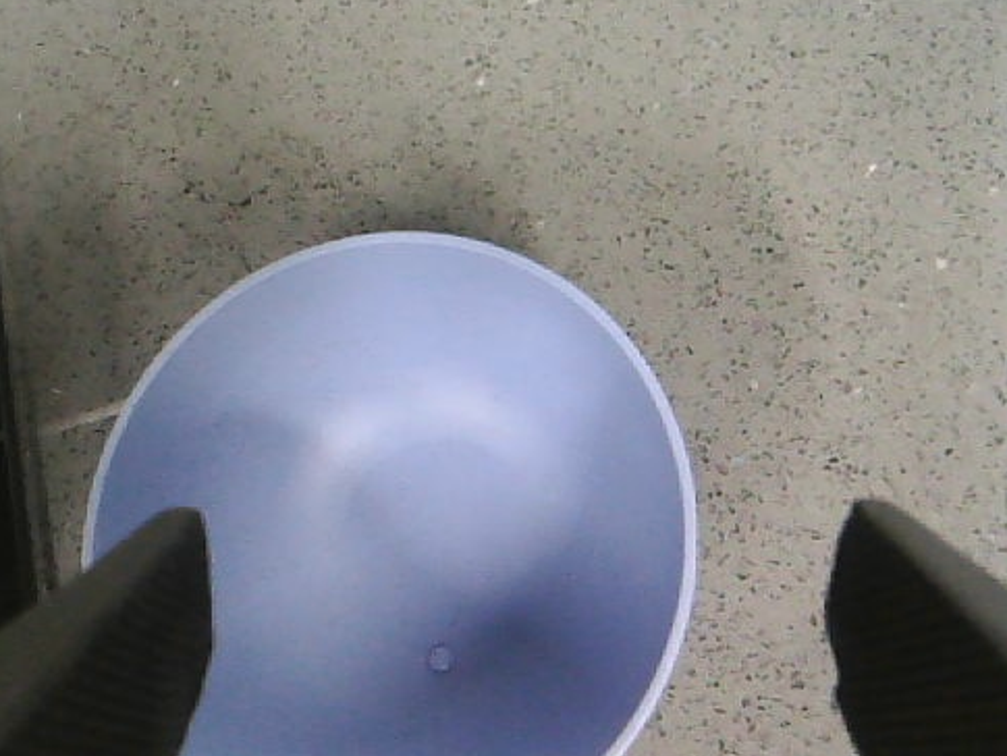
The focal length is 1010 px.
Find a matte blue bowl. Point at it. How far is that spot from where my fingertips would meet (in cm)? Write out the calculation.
Where the fingertips would meet: pixel (541, 578), depth ~ 11.7 cm
Matte blue bowl: pixel (428, 453), depth ~ 31.8 cm
Ahead = object depth - fingertip depth = 31.8 - 11.7 = 20.1 cm
Right of the fingertips ~ -3.4 cm
Down from the fingertips ~ 1.6 cm
Distance = sqrt(ahead**2 + right**2 + down**2) = sqrt(20.1**2 + (-3.4)**2 + 1.6**2) = 20.4 cm
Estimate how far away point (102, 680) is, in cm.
8.5
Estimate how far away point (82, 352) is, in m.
0.35
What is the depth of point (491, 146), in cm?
35.8
